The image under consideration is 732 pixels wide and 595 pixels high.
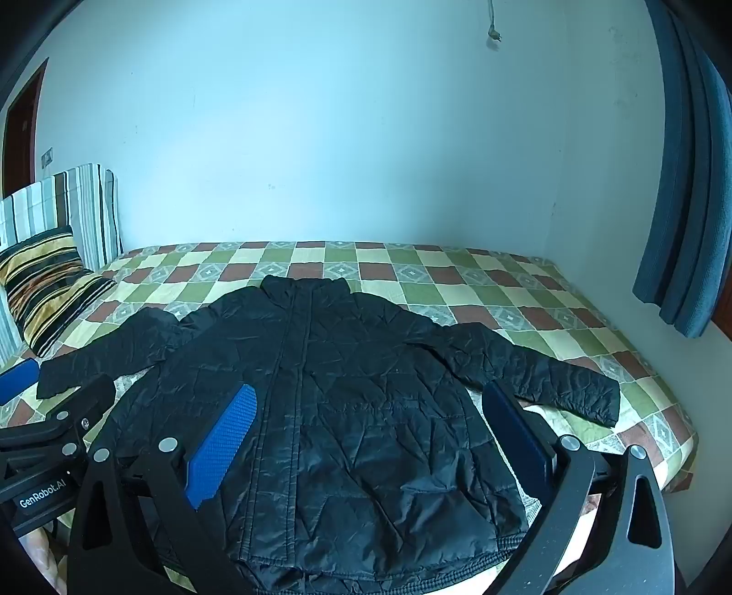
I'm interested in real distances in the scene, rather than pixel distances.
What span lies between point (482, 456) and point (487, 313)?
0.432m

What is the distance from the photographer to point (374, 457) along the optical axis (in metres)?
0.301

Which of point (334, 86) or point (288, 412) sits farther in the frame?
point (334, 86)

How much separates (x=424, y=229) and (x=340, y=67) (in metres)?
0.676

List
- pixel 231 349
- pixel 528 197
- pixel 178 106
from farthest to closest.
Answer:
1. pixel 528 197
2. pixel 178 106
3. pixel 231 349

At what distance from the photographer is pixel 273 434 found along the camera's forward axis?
0.314 m

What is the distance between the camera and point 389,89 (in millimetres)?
742

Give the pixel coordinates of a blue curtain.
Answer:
(686,183)

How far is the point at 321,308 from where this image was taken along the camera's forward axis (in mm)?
588

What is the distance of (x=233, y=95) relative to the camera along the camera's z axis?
69.7 cm

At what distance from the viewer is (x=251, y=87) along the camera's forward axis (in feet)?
2.267

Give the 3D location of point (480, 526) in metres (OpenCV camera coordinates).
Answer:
(0.126, 0.243, 0.215)

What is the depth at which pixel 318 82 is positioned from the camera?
2.338 feet

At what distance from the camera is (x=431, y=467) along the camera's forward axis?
289mm

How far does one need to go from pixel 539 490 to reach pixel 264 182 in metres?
1.060

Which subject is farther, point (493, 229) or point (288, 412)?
point (493, 229)

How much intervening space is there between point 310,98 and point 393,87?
0.278 meters

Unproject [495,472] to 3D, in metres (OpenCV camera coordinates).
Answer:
(0.162, 0.211, 0.275)
